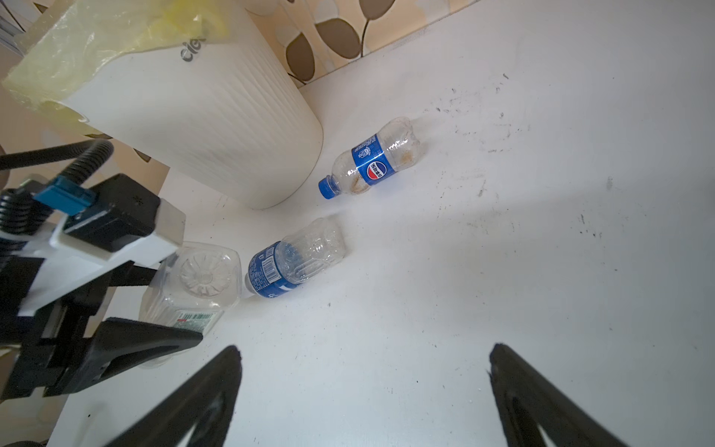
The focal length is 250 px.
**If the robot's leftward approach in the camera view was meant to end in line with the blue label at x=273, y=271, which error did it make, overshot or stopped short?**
stopped short

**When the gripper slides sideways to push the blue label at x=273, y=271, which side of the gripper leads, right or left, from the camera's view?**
left

